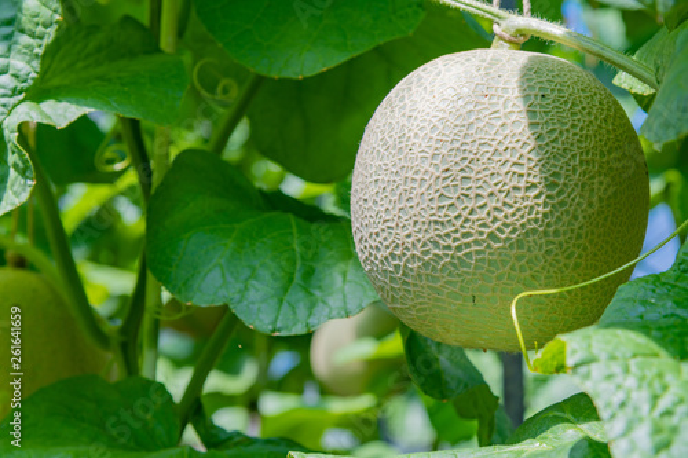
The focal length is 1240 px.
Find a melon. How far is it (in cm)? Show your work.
Pixel: (497, 198)
Endpoints: (403, 322), (590, 74)
Size in pixels = √((590 - 403)² + (322 - 74)²) = 311 px
True size ≈ 14.0 cm
Distance from the camera = focal length · true size / size in pixels = 1240 · 14.0 / 311 = 55.8 cm
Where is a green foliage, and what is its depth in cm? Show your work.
Pixel: (249, 252)
Endpoints: (153, 200), (362, 307)
Size in pixels = √((362 - 153)² + (307 - 200)²) = 235 px
True size ≈ 13.4 cm
Distance from the camera = focal length · true size / size in pixels = 1240 · 13.4 / 235 = 70.7 cm
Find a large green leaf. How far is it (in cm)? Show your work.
Pixel: (540, 436)
Endpoints: (289, 455), (600, 428)
Size in pixels = √((600 - 289)² + (455 - 428)²) = 312 px
True size ≈ 14.4 cm
Distance from the camera = focal length · true size / size in pixels = 1240 · 14.4 / 312 = 57.2 cm
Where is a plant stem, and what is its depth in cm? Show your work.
Pixel: (63, 255)
Endpoints: (25, 142), (105, 348)
Size in pixels = √((105 - 25)² + (348 - 142)²) = 221 px
True size ≈ 13.7 cm
Distance from the camera = focal length · true size / size in pixels = 1240 · 13.7 / 221 = 76.9 cm
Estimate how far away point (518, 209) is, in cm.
54.6
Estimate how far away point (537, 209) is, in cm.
54.5
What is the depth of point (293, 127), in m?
0.863
